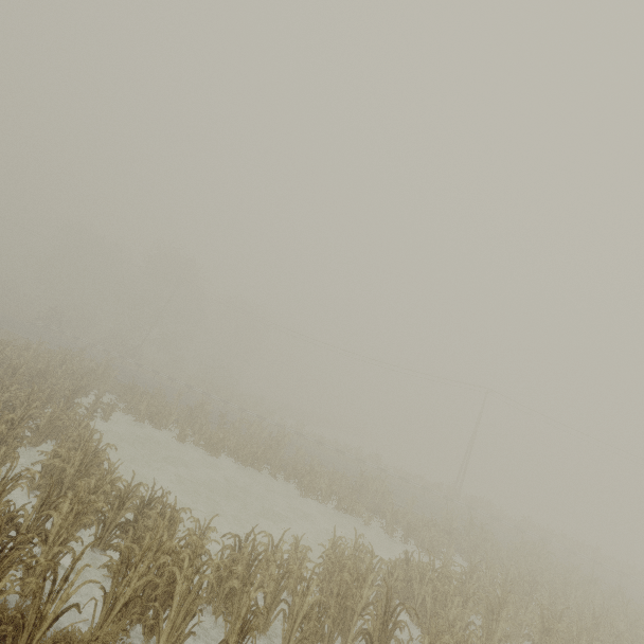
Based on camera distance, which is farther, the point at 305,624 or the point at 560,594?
the point at 560,594

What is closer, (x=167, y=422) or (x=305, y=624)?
(x=305, y=624)

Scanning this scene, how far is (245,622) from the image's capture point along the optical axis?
17.8 ft

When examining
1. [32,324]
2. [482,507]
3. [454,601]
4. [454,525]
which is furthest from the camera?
[32,324]

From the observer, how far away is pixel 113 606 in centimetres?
544

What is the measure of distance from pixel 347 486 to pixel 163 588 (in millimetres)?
14722

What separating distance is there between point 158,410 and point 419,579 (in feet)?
52.2

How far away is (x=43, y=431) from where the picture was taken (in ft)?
37.5

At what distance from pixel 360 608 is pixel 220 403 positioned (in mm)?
28888

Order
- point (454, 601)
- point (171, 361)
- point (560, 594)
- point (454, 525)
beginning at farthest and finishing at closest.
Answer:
point (171, 361) > point (454, 525) > point (560, 594) > point (454, 601)

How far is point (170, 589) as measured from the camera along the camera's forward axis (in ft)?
19.8

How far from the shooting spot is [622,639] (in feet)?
36.6

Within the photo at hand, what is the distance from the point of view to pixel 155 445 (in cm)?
1795

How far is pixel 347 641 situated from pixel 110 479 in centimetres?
704

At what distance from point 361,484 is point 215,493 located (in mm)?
8862

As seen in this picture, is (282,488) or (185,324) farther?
(185,324)
